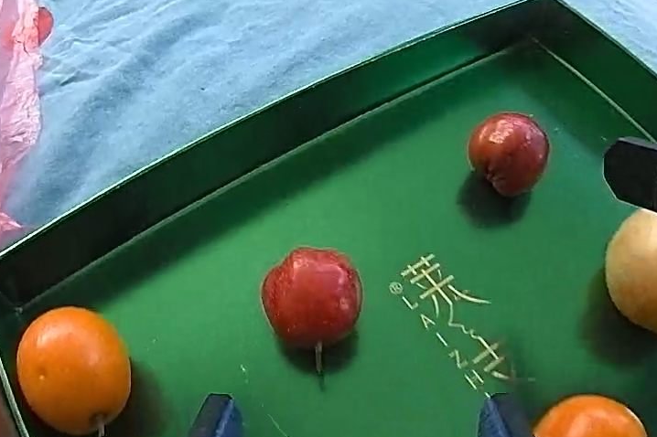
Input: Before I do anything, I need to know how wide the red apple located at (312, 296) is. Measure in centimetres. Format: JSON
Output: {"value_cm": 3.3}
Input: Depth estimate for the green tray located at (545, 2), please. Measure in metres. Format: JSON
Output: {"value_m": 0.261}
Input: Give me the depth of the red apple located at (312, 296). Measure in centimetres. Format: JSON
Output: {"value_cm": 17.6}
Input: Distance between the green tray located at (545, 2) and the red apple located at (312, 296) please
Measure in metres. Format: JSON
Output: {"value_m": 0.205}
